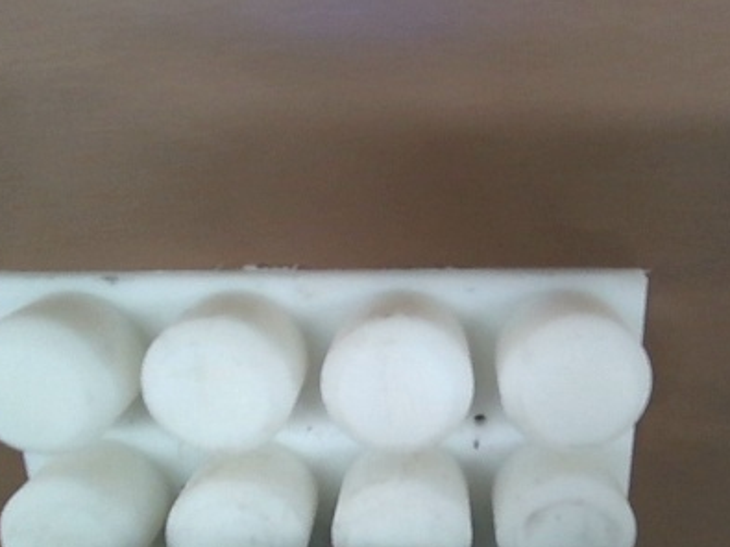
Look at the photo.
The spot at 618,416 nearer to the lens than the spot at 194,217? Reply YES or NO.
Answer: YES.
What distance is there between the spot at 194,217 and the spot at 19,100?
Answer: 3.7 centimeters.
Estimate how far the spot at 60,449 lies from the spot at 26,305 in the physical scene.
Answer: 2.7 centimeters.
